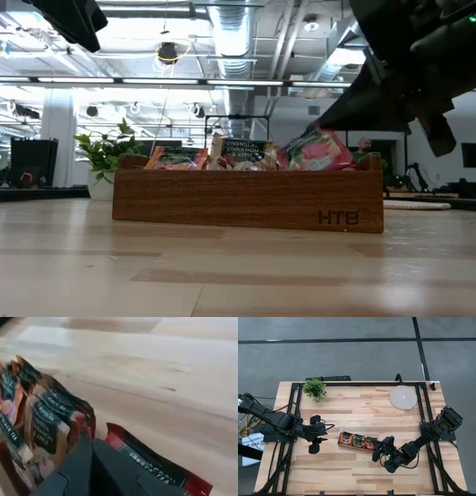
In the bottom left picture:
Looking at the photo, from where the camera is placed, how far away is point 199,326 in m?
0.323

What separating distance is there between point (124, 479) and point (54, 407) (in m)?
0.121

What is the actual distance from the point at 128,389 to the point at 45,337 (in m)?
0.225

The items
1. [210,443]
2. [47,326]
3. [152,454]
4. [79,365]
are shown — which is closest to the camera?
[152,454]

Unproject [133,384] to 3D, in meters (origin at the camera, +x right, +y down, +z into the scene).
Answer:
(0.014, -0.023, 0.284)

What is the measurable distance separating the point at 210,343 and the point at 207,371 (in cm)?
4.4

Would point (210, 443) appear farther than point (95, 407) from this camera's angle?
No

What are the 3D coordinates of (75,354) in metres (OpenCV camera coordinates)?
(-0.062, -0.073, 0.363)

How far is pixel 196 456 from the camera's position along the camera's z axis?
209mm

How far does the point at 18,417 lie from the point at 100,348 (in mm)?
177

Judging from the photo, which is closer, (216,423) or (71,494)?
(71,494)

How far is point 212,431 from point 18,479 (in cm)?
15.2

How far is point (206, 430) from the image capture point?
222 mm

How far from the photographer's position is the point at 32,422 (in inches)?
7.59

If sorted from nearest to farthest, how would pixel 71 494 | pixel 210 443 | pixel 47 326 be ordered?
pixel 71 494 < pixel 210 443 < pixel 47 326

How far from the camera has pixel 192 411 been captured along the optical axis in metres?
0.240

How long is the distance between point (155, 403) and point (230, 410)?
0.198 feet

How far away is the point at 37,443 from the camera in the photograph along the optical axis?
0.613 ft

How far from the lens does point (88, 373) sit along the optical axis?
32.2 centimetres

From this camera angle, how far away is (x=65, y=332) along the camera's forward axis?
1.381 feet

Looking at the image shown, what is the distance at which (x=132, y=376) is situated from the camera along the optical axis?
11.60 inches

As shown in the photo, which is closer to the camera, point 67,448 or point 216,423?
point 67,448

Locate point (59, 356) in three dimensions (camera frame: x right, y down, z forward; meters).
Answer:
(-0.086, -0.072, 0.372)
